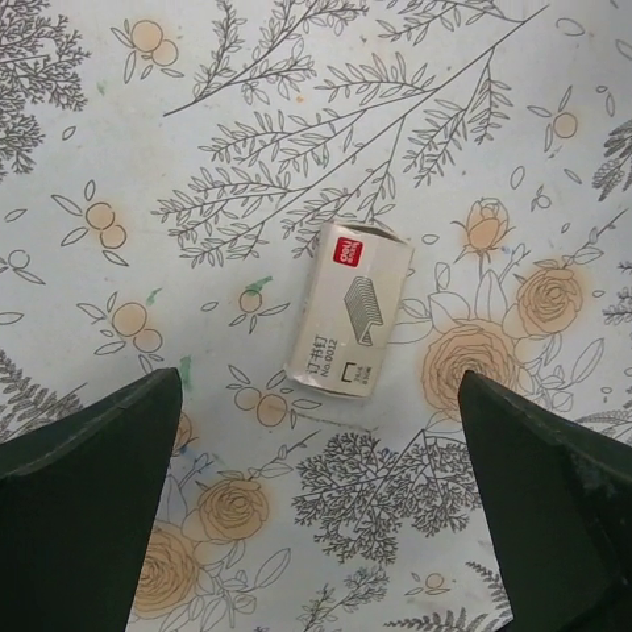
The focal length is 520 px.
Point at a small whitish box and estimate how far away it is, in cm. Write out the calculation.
Location: (350, 310)
Endpoints: (328, 393), (371, 225)
Size in pixels = √((371 − 328)² + (393 − 225)²) = 173 px
Physical size ≈ 5.9 cm
Distance = focal length × physical size / size in pixels = 520 × 5.9 / 173 = 17.7 cm
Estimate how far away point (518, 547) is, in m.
0.105
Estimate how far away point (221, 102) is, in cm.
17.4
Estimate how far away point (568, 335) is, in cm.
20.2
